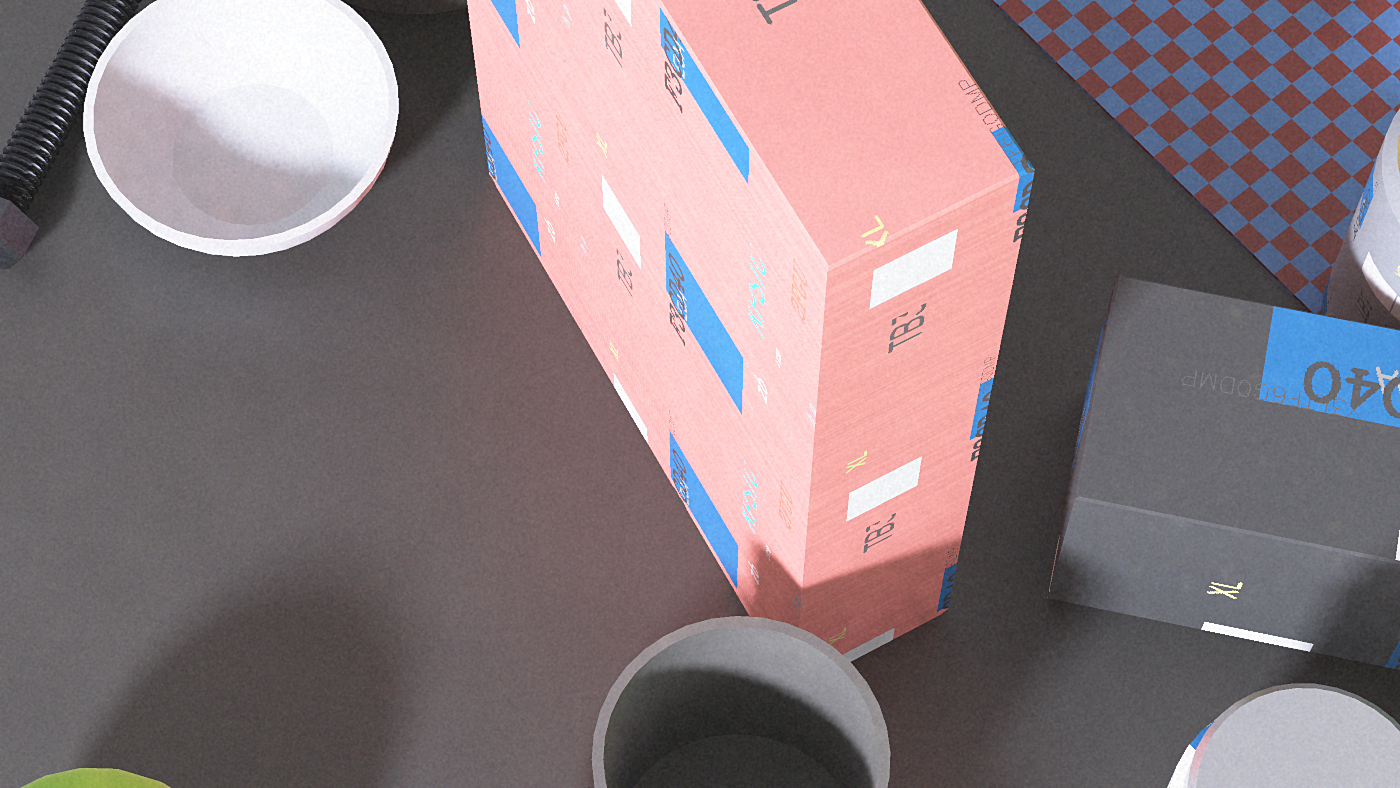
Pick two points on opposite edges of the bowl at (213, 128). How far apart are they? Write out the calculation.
True size ≈ 9.6 cm
Edge pixels: (84, 128), (395, 128)
Size in the image = 395 - 84 = 311 px
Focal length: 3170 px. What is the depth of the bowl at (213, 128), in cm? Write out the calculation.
Depth = focal length * true size / size in the image = 3170 * 9.6 / 311 = 97.9 cm
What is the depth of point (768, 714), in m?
0.901
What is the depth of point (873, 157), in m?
0.693
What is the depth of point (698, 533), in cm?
95.2
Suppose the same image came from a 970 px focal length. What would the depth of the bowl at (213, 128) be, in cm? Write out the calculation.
Depth = focal length * true size / size in the image = 970 * 9.6 / 311 = 29.9 cm
